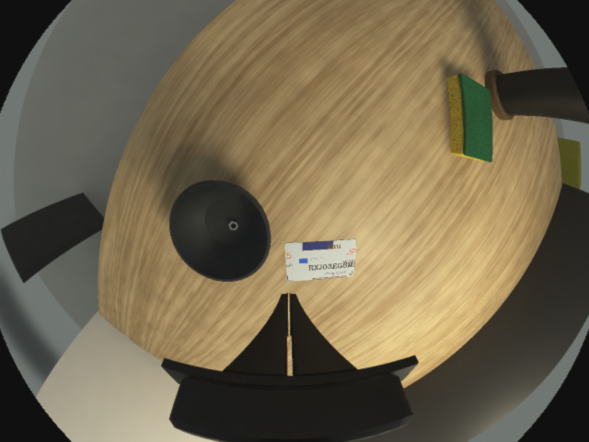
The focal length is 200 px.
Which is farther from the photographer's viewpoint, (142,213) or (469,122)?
(142,213)

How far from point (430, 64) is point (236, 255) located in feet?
1.122

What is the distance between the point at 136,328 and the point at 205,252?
0.332 metres

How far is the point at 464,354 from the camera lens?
355mm

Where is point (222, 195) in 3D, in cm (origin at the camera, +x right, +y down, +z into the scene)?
(-7.5, -2.6, 19.3)

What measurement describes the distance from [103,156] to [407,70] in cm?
169.9

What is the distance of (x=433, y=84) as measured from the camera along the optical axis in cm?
15.8

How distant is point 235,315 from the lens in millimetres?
260

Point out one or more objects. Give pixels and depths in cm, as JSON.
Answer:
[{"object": "sponge", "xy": [470, 119], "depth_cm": 14.4}, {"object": "card", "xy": [320, 260], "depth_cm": 23.0}, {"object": "bowl", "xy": [213, 234], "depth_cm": 21.0}, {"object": "nut", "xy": [234, 227], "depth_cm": 20.5}]

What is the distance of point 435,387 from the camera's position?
0.352 m

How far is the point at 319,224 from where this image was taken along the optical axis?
0.215 m

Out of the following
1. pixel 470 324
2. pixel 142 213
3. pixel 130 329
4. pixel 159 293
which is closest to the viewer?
pixel 142 213

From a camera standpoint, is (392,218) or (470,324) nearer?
(392,218)

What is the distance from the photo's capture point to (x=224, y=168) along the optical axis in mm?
190

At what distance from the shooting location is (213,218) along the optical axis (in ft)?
0.670

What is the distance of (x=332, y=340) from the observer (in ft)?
0.943

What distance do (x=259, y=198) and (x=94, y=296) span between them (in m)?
2.768

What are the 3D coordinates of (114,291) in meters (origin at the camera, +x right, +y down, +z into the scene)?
(-0.354, 0.139, 0.249)
